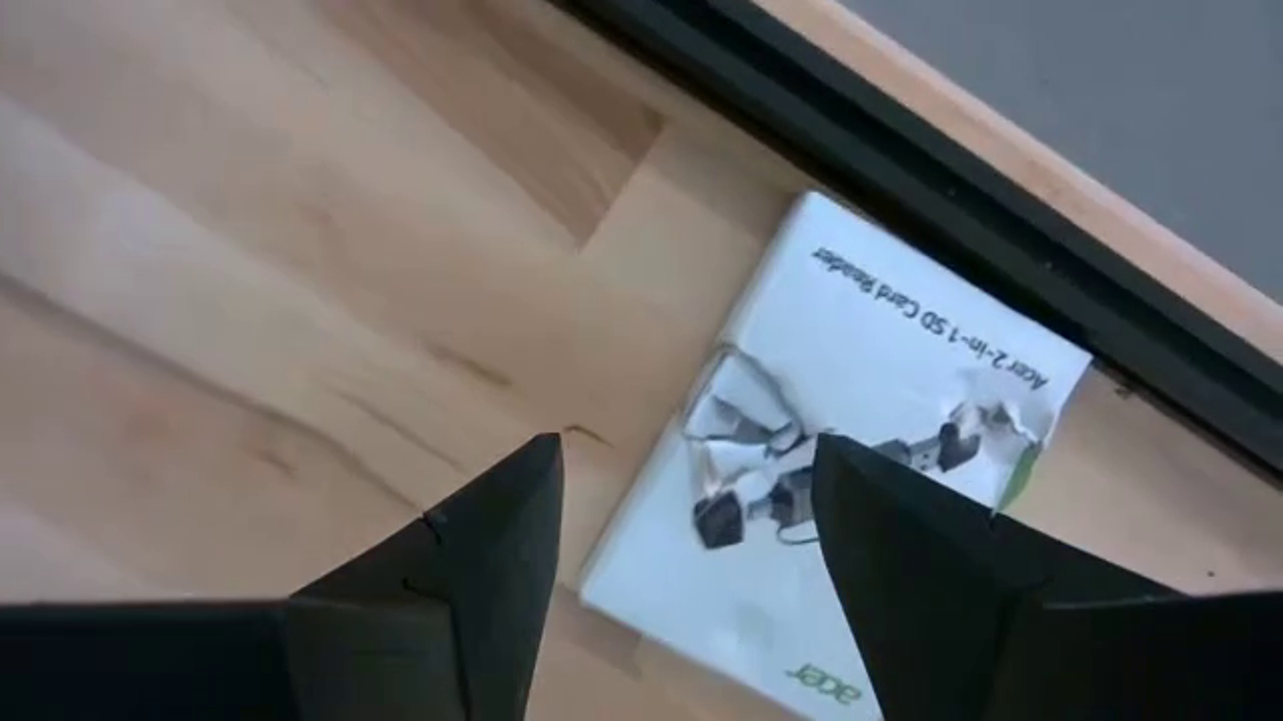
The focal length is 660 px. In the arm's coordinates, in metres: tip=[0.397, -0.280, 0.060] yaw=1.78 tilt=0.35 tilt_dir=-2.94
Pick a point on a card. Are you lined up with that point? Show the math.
Card: at (883, 371)
Spot straight below the gripper: (679, 427)
Offset right in the picture ≈ 0.051 m
Offset up in the picture ≈ 0.015 m
Picture right, in the arm's axes = (cos(yaw), sin(yaw)) = (cos(1.78), sin(1.78)) = (-0.208, 0.978)
Picture up, in the arm's axes = (-sin(yaw), cos(yaw)) = (-0.978, -0.208)
Move = offset right * picture right + offset up * picture up = 0.051 * (-0.208, 0.978) + 0.015 * (-0.978, -0.208) = (-0.025, 0.047) m
Target = tip + move = (0.397, -0.280) + (-0.025, 0.047) = (0.372, -0.233) m
Length of the move = sqrt((-0.025)^2 + 0.047^2) = 0.053 m
Lined up (within 0.02 m)? 0.053 >= 0.02, so no
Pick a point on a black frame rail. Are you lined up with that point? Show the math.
Black frame rail: at (963, 221)
Spot straight below the gripper: (679, 427)
Offset right in the picture ≈ 0.072 m
Offset up in the picture ≈ 0.052 m
Picture right, in the arm's axes = (cos(yaw), sin(yaw)) = (cos(1.78), sin(1.78)) = (-0.208, 0.978)
Picture up, in the arm's axes = (-sin(yaw), cos(yaw)) = (-0.978, -0.208)
Move = offset right * picture right + offset up * picture up = 0.072 * (-0.208, 0.978) + 0.052 * (-0.978, -0.208) = (-0.066, 0.060) m
Target = tip + move = (0.397, -0.280) + (-0.066, 0.060) = (0.331, -0.220) m
Length of the move = sqrt((-0.066)^2 + 0.060^2) = 0.089 m
Lined up (within 0.02 m)? 0.089 >= 0.02, so no
